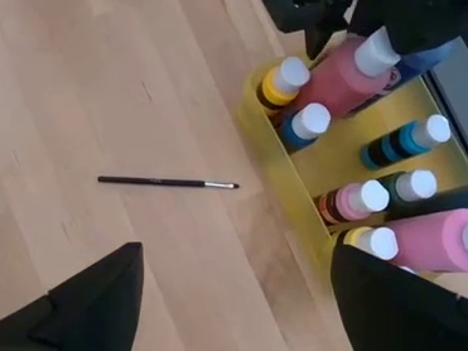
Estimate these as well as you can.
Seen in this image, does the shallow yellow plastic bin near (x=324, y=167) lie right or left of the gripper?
right
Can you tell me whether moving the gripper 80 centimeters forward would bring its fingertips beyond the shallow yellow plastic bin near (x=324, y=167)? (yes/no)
yes
